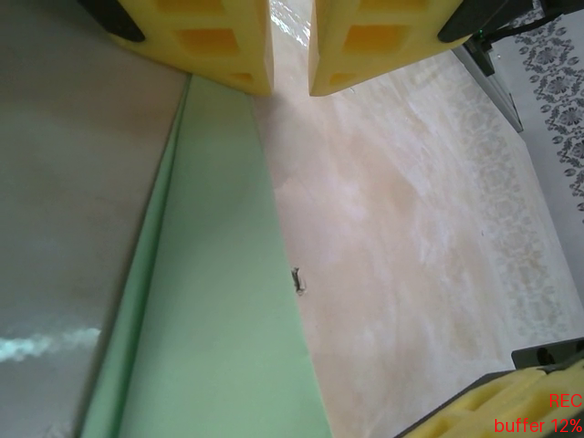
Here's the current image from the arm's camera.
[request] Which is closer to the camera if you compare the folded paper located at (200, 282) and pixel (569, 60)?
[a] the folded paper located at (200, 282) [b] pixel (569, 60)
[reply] a
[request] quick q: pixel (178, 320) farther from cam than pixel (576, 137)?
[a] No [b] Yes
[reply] a
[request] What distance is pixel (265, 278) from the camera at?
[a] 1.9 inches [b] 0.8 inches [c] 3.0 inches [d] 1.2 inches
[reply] c
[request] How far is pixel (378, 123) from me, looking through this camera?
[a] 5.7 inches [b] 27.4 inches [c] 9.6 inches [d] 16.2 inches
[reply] a
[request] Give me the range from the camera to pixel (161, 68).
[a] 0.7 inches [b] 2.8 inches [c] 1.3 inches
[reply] b
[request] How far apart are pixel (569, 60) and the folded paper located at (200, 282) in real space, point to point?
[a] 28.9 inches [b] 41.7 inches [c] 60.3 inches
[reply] a
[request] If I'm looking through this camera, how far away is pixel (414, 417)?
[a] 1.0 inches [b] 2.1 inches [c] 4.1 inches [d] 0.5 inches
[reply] c
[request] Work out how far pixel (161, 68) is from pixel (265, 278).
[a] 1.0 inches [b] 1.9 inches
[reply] b
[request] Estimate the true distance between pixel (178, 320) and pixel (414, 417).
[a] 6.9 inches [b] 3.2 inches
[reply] b
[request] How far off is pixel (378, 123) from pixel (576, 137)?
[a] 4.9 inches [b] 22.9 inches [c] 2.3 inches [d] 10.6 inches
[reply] b
